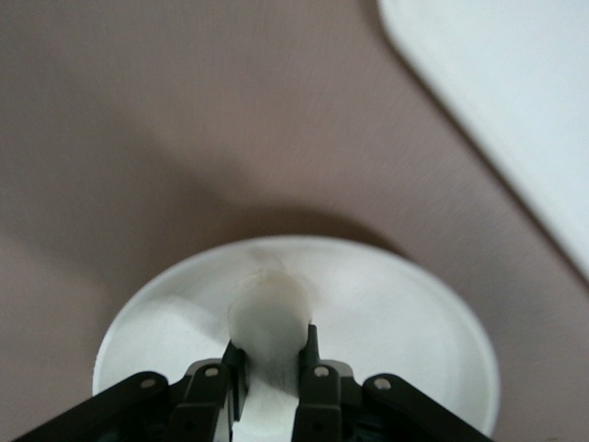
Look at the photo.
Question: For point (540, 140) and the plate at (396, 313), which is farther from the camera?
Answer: The plate at (396, 313).

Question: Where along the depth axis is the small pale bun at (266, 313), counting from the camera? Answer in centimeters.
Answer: Around 13.8cm.

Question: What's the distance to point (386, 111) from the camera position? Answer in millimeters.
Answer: Around 150mm.

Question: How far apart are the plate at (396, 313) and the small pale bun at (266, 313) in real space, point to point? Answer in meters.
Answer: Around 0.076m.

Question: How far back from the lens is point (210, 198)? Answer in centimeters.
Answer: Around 16.3cm.

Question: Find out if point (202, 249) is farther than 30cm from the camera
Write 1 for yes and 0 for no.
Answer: 0

